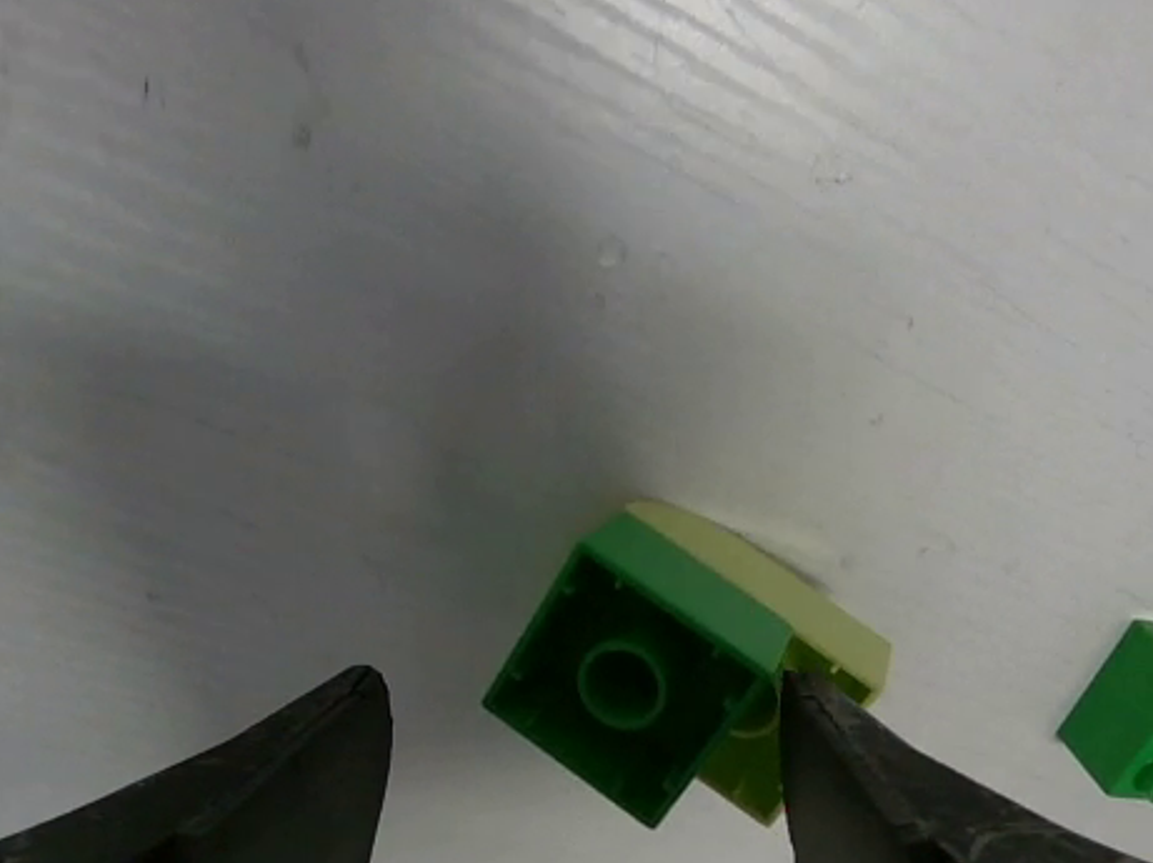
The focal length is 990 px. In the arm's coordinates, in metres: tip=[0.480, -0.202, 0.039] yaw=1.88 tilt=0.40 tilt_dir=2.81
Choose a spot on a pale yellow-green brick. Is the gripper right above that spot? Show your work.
Pale yellow-green brick: pixel (824, 654)
Going straight down, the gripper lands at: (581, 692)
Offset right in the picture ≈ 0.035 m
Offset up in the picture ≈ 0.008 m
Picture right, in the arm's axes = (cos(yaw), sin(yaw)) = (cos(1.88), sin(1.88)) = (-0.304, 0.953)
Picture up, in the arm's axes = (-sin(yaw), cos(yaw)) = (-0.953, -0.304)
Move = offset right * picture right + offset up * picture up = 0.035 * (-0.304, 0.953) + 0.008 * (-0.953, -0.304) = (-0.018, 0.031) m
New position = tip + move = (0.480, -0.202) + (-0.018, 0.031) = (0.462, -0.171) m
Distance to move = sqrt((-0.018)^2 + 0.031^2) = 0.036 m
Lined up (within 0.02 m)? 0.036 >= 0.02, so no
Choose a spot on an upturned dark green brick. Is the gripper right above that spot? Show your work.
Upturned dark green brick: pixel (636, 679)
Going straight down, the gripper lands at: (581, 692)
Offset right in the picture ≈ 0.007 m
Offset up in the picture ≈ 0.007 m
Picture right, in the arm's axes = (cos(yaw), sin(yaw)) = (cos(1.88), sin(1.88)) = (-0.304, 0.953)
Picture up, in the arm's axes = (-sin(yaw), cos(yaw)) = (-0.953, -0.304)
Move = offset right * picture right + offset up * picture up = 0.007 * (-0.304, 0.953) + 0.007 * (-0.953, -0.304) = (-0.009, 0.005) m
New position = tip + move = (0.480, -0.202) + (-0.009, 0.005) = (0.471, -0.197) m
Distance to move = sqrt((-0.009)^2 + 0.005^2) = 0.010 m
Lined up (within 0.02 m)? 0.010 < 0.02, so yes
